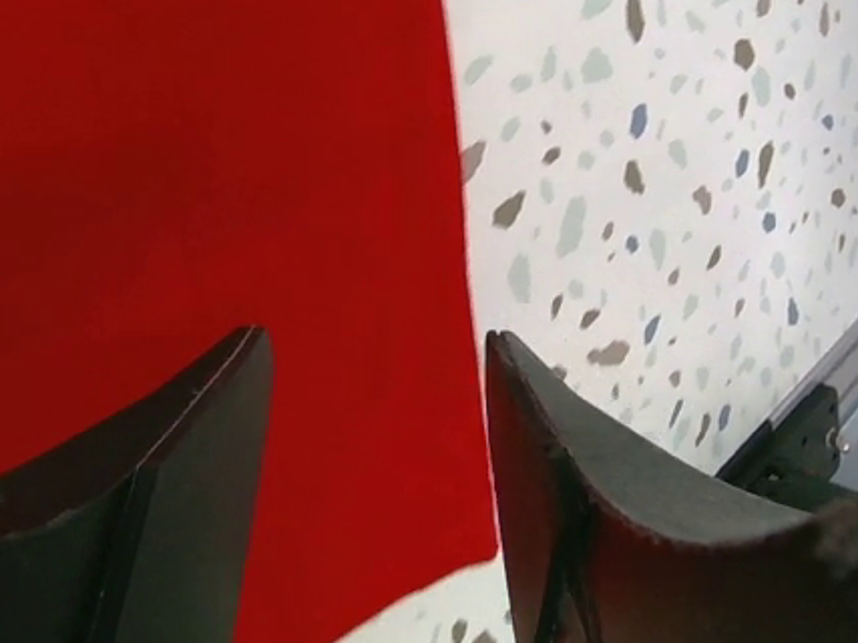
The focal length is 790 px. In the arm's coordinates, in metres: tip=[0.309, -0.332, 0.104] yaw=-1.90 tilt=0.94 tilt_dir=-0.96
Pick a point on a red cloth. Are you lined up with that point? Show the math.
Red cloth: pixel (109, 81)
Spot straight below the gripper: (179, 266)
Error right in the image ≈ -0.018 m
Error up in the image ≈ 0.050 m
Image right, in the arm's axes = (cos(yaw), sin(yaw)) = (cos(-1.90), sin(-1.90)) = (-0.323, -0.946)
Image up, in the arm's axes = (-sin(yaw), cos(yaw)) = (0.946, -0.323)
Move = error right × image right + error up × image up = -0.018 × (-0.323, -0.946) + 0.050 × (0.946, -0.323) = (0.053, 0.001) m
Goal = tip + move = (0.309, -0.332) + (0.053, 0.001) = (0.362, -0.331) m
Length of the move = √(0.053² + 0.001²) = 0.053 m
Lined up (within 0.02 m)? 0.053 ≥ 0.02, so no
